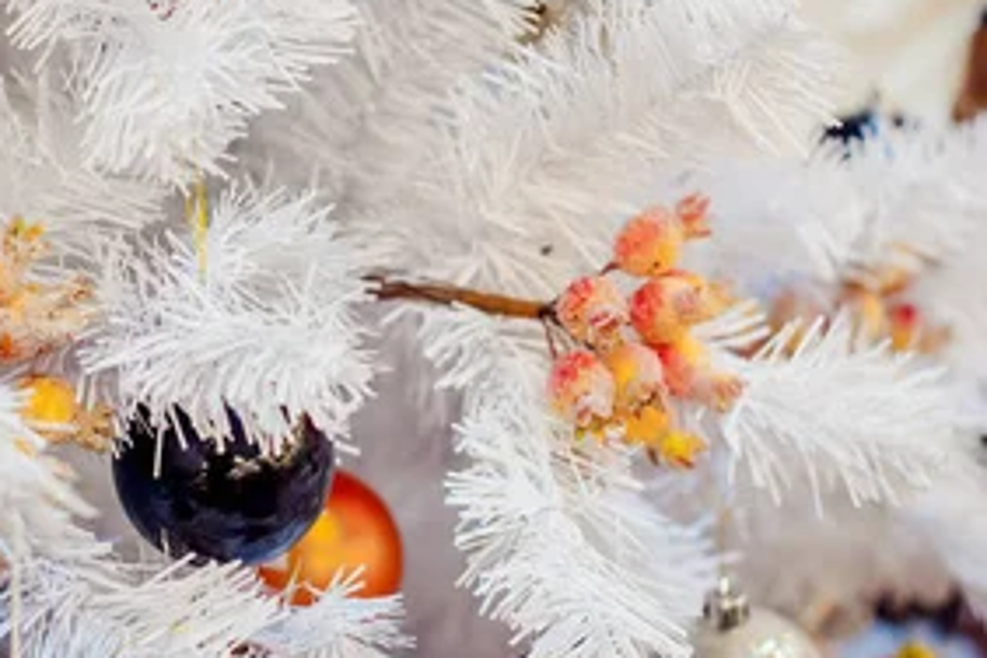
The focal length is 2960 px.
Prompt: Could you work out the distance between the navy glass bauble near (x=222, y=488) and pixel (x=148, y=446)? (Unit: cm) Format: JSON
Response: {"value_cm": 2.6}

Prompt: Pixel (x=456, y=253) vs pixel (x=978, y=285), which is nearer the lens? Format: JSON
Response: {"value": "pixel (x=456, y=253)"}

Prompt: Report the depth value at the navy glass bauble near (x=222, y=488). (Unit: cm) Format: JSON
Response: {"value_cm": 82.3}

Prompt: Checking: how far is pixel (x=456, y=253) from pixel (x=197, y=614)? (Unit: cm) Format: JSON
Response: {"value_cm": 14.7}

